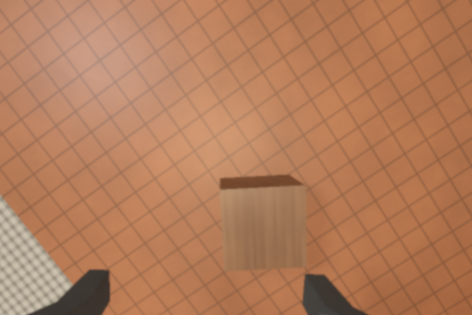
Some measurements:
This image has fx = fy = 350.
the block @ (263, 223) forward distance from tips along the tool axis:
6.1 cm
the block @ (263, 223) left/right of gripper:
right
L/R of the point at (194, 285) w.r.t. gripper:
left
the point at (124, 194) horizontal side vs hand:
left
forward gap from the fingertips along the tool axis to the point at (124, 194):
11.7 cm
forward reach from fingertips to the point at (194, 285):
11.4 cm
